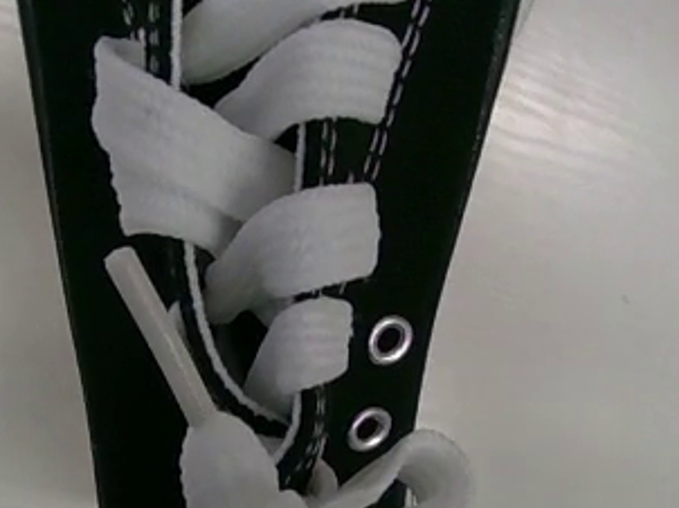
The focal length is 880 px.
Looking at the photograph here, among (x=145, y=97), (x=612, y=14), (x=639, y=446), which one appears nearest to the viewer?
(x=145, y=97)

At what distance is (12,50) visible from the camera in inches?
8.36

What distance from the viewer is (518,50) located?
25.2 cm

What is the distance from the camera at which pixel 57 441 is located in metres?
0.23

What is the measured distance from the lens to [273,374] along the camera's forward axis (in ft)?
0.40

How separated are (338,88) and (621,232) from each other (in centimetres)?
17.7

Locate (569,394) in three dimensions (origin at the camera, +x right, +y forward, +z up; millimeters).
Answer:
(74, 281, -45)

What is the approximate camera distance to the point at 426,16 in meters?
0.13

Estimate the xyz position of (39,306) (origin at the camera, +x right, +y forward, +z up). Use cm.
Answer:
(-7.7, 22.5, -1.4)

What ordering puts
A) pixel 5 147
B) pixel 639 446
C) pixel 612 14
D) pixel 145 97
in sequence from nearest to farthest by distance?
pixel 145 97, pixel 5 147, pixel 612 14, pixel 639 446

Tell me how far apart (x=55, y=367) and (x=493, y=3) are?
153 millimetres

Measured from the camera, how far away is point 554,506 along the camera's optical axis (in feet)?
0.95

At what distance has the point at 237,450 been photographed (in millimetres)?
109

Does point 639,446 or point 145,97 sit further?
point 639,446

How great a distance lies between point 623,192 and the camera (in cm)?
27.2

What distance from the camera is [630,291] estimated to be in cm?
28.0

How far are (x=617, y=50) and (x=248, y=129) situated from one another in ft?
0.56

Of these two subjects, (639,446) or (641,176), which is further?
(639,446)

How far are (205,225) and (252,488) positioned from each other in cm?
3.7

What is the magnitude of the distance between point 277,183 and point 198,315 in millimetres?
21

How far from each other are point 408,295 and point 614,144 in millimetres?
150

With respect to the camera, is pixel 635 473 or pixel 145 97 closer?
pixel 145 97

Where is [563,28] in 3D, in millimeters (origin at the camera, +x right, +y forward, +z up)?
(62, 255, 61)
